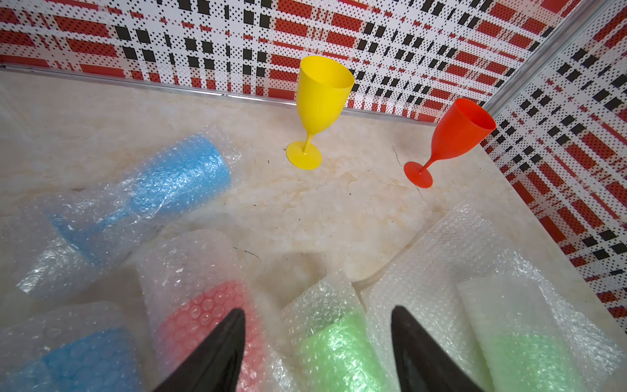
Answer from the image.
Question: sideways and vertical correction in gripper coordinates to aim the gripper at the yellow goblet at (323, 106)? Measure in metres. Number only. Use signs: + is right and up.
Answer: +0.010, +0.048

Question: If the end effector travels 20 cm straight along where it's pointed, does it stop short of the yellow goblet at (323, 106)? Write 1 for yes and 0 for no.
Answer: 1

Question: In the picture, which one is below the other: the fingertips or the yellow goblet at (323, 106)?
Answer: the fingertips

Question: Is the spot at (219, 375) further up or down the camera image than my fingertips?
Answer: down

